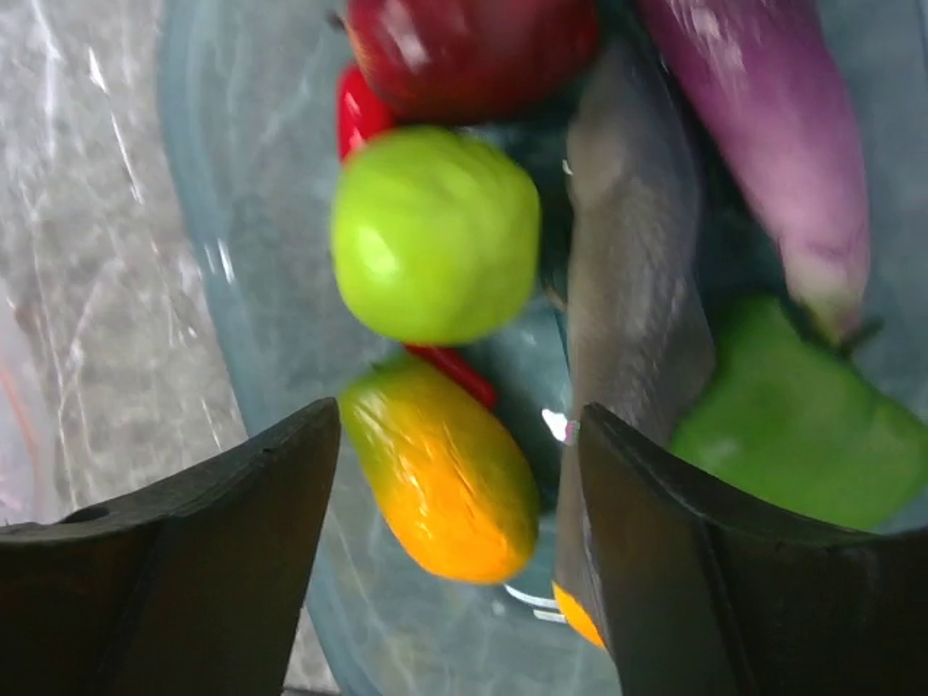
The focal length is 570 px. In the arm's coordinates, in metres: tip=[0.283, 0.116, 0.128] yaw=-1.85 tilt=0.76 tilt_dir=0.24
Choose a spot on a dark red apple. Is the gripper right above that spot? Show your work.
Dark red apple: at (445, 61)
Where the gripper would land: (578, 330)
Offset right in the picture: about -0.027 m
Offset up in the picture: about 0.098 m
Picture right, in the arm's axes = (cos(yaw), sin(yaw)) = (cos(-1.85), sin(-1.85)) = (-0.276, -0.961)
Picture up, in the arm's axes = (-sin(yaw), cos(yaw)) = (0.961, -0.276)
Move = offset right * picture right + offset up * picture up = -0.027 * (-0.276, -0.961) + 0.098 * (0.961, -0.276) = (0.102, -0.001) m
Goal = tip + move = (0.283, 0.116) + (0.102, -0.001) = (0.385, 0.115) m
Distance to move = sqrt(0.102^2 + (-0.001)^2) = 0.102 m
Lined up (within 0.02 m)? 0.102 >= 0.02, so no
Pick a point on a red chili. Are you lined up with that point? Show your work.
Red chili: at (442, 358)
Where the gripper would land: (578, 330)
Offset right in the picture: about -0.056 m
Offset up in the picture: about -0.014 m
Picture right, in the arm's axes = (cos(yaw), sin(yaw)) = (cos(-1.85), sin(-1.85)) = (-0.276, -0.961)
Picture up, in the arm's axes = (-sin(yaw), cos(yaw)) = (0.961, -0.276)
Move = offset right * picture right + offset up * picture up = -0.056 * (-0.276, -0.961) + (-0.014) * (0.961, -0.276) = (0.002, 0.058) m
Goal = tip + move = (0.283, 0.116) + (0.002, 0.058) = (0.285, 0.174) m
Distance to move = sqrt(0.002^2 + 0.058^2) = 0.058 m
Lined up (within 0.02 m)? 0.058 >= 0.02, so no
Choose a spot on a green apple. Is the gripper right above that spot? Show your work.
Green apple: at (437, 216)
Where the gripper would land: (578, 330)
Offset right in the picture: about -0.023 m
Offset up in the picture: about 0.051 m
Picture right, in the arm's axes = (cos(yaw), sin(yaw)) = (cos(-1.85), sin(-1.85)) = (-0.276, -0.961)
Picture up, in the arm's axes = (-sin(yaw), cos(yaw)) = (0.961, -0.276)
Move = offset right * picture right + offset up * picture up = -0.023 * (-0.276, -0.961) + 0.051 * (0.961, -0.276) = (0.055, 0.008) m
Goal = tip + move = (0.283, 0.116) + (0.055, 0.008) = (0.338, 0.124) m
Distance to move = sqrt(0.055^2 + 0.008^2) = 0.056 m
Lined up (within 0.02 m)? 0.056 >= 0.02, so no
